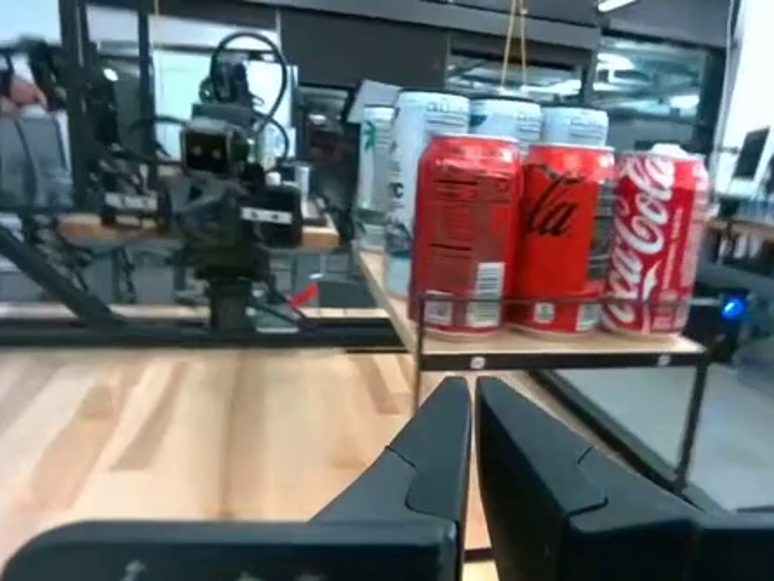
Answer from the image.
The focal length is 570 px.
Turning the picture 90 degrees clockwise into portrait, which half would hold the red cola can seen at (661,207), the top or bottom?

bottom

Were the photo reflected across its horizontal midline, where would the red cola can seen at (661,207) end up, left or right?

right

